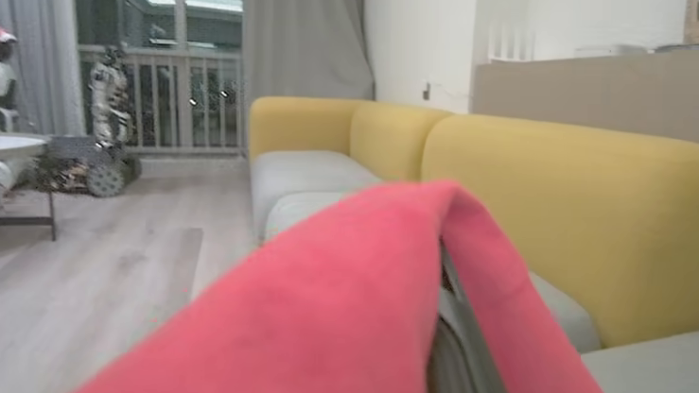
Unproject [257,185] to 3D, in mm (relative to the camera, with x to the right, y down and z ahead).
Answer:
(-412, -53, 2245)

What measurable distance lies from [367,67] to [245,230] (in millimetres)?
1651

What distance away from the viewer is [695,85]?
0.953m

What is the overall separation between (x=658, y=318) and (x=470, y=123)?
87.2cm

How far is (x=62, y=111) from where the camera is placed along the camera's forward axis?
3392mm

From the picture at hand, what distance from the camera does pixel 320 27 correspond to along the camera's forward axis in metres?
3.483

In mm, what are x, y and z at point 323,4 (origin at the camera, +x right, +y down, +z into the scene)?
(-188, -1435, 3462)

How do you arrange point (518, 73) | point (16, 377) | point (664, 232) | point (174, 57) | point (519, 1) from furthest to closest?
1. point (174, 57)
2. point (519, 1)
3. point (518, 73)
4. point (16, 377)
5. point (664, 232)

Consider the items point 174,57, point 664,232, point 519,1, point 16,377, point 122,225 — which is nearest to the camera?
point 664,232

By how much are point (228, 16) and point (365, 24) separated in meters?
1.087

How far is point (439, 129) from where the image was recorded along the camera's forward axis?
175.9 centimetres

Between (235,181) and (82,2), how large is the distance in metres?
1.693

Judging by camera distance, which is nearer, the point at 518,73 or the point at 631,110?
the point at 631,110

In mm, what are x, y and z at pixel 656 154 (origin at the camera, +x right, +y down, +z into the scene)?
(592, -78, 854)

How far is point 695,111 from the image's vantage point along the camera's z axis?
95.6cm

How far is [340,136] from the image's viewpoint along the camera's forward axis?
293.3cm

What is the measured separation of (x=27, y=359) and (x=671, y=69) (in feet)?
5.916

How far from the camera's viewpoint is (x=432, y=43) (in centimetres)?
242.2

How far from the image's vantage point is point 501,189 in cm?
128.5

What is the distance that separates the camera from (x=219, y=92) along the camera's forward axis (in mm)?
3812

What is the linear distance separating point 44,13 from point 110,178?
1248 mm

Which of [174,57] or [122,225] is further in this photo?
[174,57]

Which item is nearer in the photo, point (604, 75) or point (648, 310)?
point (648, 310)
